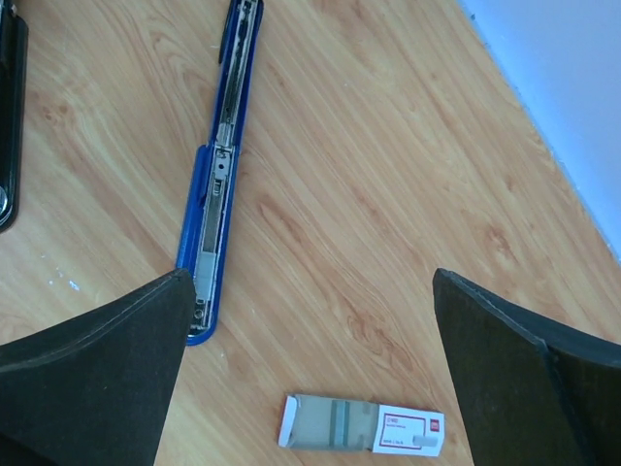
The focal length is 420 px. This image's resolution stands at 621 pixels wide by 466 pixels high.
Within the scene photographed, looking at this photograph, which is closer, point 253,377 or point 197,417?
point 197,417

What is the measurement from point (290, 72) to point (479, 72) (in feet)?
0.796

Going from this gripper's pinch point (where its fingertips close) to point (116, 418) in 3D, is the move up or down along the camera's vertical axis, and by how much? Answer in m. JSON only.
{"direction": "down", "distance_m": 0.023}

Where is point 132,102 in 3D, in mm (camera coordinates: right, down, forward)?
(-136, -100, 318)

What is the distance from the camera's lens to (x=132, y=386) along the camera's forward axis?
98mm

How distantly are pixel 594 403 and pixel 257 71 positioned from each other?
35.6 centimetres

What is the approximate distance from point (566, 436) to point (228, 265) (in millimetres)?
282

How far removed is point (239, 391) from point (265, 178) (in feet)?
0.565

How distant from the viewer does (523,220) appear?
1.554 ft

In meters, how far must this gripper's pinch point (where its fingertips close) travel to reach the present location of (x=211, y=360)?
0.197

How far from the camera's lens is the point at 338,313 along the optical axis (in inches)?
14.28

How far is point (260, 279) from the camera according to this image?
0.339 metres

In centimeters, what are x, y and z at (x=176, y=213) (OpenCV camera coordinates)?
(-10.3, -1.5, 32.0)

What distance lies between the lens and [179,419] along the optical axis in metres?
0.300

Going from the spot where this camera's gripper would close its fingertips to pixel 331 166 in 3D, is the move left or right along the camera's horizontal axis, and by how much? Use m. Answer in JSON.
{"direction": "right", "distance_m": 0.023}

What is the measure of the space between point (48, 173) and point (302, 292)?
0.681 feet

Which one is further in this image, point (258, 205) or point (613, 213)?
point (613, 213)

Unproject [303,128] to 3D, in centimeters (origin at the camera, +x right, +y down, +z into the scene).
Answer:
(-0.6, -9.4, 37.4)

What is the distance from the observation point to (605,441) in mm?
62

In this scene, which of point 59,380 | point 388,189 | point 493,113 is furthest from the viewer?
point 493,113

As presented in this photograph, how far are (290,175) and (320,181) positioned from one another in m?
0.029

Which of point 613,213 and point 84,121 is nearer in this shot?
point 84,121

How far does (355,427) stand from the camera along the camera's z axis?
13.61 inches

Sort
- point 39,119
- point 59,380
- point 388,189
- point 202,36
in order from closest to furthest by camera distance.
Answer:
point 59,380, point 39,119, point 202,36, point 388,189

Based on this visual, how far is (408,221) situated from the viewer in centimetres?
40.7

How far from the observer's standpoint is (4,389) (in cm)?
5.9

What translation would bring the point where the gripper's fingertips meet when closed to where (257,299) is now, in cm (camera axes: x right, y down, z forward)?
(-3.9, 3.6, 18.7)
